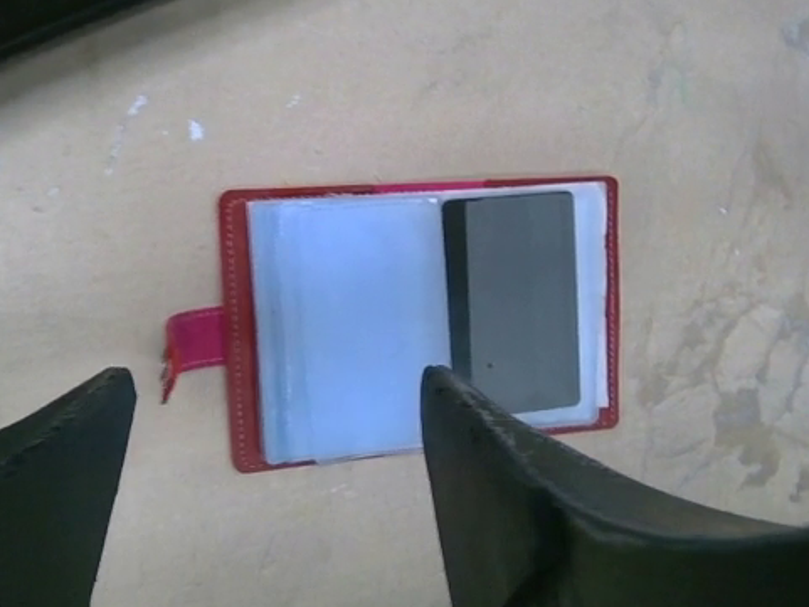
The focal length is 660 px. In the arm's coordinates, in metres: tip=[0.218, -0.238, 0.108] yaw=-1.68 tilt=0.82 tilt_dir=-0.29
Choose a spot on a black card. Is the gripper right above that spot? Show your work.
Black card: at (510, 244)
Where the gripper would land: (237, 333)
Offset right in the picture: about 0.103 m
Offset up in the picture: about 0.032 m
Picture right, in the arm's axes = (cos(yaw), sin(yaw)) = (cos(-1.68), sin(-1.68)) = (-0.109, -0.994)
Picture up, in the arm's axes = (-sin(yaw), cos(yaw)) = (0.994, -0.109)
Move = offset right * picture right + offset up * picture up = 0.103 * (-0.109, -0.994) + 0.032 * (0.994, -0.109) = (0.021, -0.106) m
New position = tip + move = (0.218, -0.238) + (0.021, -0.106) = (0.239, -0.344) m
Distance to move = sqrt(0.021^2 + (-0.106)^2) = 0.108 m
Lined up (within 0.02 m)? 0.108 >= 0.02, so no
